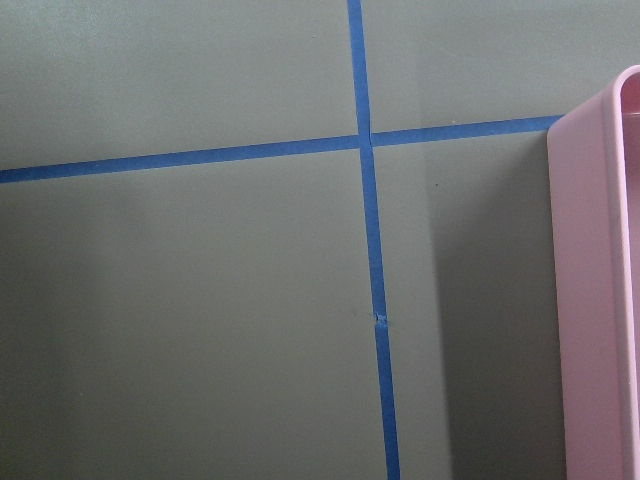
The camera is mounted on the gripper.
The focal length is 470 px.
At what distance from the camera does the surface at <178, 421> appear? Round it.
37 cm, roughly.

The surface at <136, 19> is how far from the surface at <551, 277>? Round it.
I'd say 37 cm.

Let me know the depth of the surface at <128, 213>. Round it.
36 cm.

